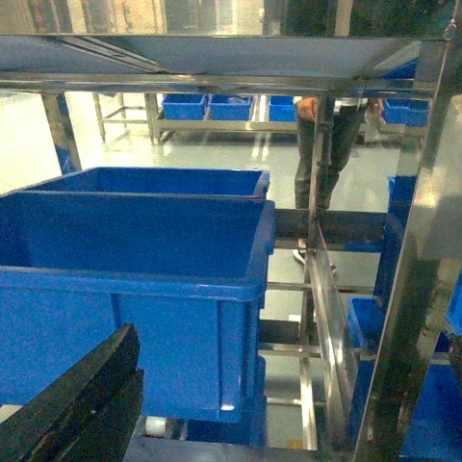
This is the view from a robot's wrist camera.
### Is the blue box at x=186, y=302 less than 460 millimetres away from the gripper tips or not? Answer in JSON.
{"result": true}

